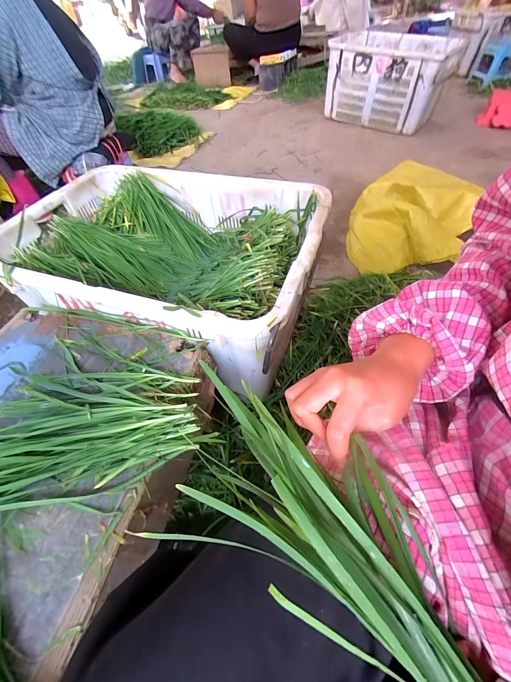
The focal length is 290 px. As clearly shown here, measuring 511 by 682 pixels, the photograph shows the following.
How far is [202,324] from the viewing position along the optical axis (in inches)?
17.21

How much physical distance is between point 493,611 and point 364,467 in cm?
9.2

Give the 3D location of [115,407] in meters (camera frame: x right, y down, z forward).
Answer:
(-0.195, 0.093, 0.401)

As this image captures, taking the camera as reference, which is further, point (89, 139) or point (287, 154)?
point (287, 154)

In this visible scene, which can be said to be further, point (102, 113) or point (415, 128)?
point (415, 128)

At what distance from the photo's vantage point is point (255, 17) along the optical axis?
6.154 ft

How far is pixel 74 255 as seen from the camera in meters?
0.680

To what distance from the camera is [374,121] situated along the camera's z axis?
5.466 feet

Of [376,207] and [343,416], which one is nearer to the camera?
[343,416]

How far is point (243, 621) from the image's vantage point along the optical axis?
0.174 metres

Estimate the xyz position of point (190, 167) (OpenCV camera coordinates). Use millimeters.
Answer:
(-371, -994, 1645)

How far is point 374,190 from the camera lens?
1032 mm

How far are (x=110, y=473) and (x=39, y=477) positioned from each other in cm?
8.1

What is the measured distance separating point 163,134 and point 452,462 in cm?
209.4

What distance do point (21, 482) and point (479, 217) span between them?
0.592 metres

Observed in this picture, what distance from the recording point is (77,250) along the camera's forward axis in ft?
2.308

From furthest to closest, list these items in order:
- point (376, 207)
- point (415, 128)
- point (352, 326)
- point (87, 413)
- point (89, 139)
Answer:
point (415, 128), point (89, 139), point (376, 207), point (87, 413), point (352, 326)

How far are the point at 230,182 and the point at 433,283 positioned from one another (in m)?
0.643

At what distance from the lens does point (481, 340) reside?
220mm

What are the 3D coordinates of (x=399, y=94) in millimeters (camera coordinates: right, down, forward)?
(773, -1327, 1545)

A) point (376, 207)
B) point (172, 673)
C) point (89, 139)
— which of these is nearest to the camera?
point (172, 673)

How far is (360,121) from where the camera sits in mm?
1786

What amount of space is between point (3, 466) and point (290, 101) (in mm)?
2648
